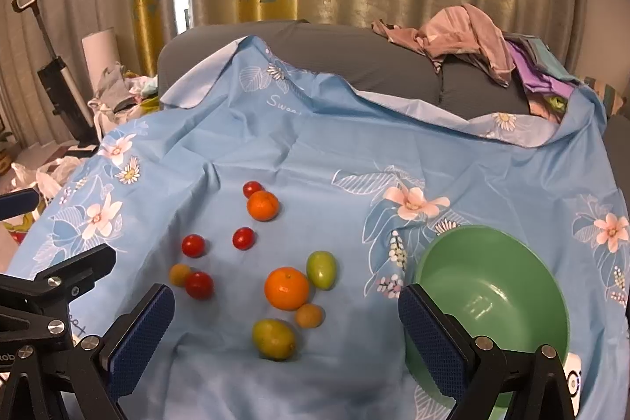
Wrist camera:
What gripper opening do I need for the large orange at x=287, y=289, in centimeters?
About 4.4 centimeters.
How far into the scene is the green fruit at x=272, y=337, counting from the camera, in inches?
About 8.6 inches.
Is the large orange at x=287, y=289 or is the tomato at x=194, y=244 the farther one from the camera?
The tomato.
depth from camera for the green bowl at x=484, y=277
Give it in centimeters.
About 26.4 centimeters.
